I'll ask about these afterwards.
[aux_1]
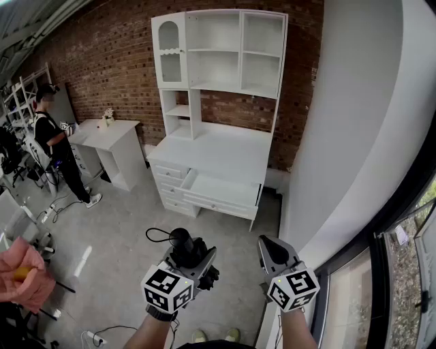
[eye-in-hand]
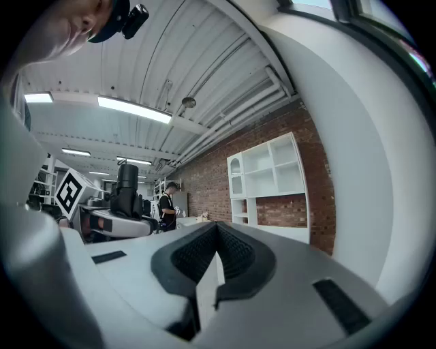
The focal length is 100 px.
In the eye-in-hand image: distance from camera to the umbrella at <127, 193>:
15 cm
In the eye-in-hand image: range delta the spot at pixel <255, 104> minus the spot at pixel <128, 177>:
117 cm
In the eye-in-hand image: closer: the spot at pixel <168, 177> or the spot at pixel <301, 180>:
the spot at pixel <301, 180>
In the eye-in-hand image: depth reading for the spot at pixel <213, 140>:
226 cm
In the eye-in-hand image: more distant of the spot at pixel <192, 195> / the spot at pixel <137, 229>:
the spot at pixel <192, 195>
